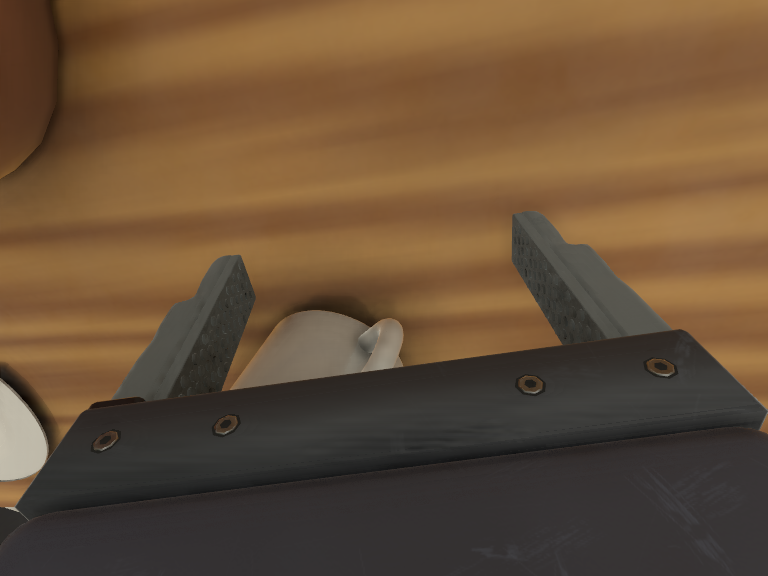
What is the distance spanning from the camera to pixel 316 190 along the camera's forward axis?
0.704ft

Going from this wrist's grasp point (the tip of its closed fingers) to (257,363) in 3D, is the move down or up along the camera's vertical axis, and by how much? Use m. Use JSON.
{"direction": "down", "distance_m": 0.049}

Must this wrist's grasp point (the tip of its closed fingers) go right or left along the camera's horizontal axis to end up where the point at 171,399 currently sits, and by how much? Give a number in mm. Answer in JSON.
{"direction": "left", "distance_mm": 37}

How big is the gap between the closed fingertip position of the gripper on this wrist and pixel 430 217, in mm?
63

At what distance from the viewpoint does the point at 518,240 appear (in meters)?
0.15

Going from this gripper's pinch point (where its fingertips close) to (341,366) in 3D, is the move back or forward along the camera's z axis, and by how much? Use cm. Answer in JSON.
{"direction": "forward", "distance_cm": 4.7}

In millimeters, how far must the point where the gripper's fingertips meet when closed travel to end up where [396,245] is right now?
65

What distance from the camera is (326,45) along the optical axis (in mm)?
179

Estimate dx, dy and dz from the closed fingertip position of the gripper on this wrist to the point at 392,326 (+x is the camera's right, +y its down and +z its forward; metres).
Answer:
(0.006, 0.029, 0.030)

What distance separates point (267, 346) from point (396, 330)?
0.251ft

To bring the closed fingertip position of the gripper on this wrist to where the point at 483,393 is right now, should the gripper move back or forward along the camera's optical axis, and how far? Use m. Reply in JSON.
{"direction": "back", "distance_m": 0.093}

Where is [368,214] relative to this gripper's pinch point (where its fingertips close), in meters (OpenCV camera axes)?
(-0.006, -0.025, 0.055)

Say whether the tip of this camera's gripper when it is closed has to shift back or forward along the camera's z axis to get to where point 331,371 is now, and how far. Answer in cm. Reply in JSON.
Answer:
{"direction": "forward", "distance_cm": 4.3}

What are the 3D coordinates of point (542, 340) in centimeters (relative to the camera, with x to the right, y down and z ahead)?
(9.1, 3.0, 25.0)

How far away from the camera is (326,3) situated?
171 mm

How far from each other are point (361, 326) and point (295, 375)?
4.8cm

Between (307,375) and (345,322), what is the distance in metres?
0.04

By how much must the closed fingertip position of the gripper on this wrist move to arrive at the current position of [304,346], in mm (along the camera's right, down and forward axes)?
(-38, 41, 52)

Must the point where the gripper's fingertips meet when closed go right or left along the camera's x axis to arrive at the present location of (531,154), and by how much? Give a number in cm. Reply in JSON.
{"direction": "right", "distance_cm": 6.8}

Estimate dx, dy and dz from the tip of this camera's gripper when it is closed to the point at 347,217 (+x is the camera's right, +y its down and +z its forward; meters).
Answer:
(-0.017, -0.024, 0.057)
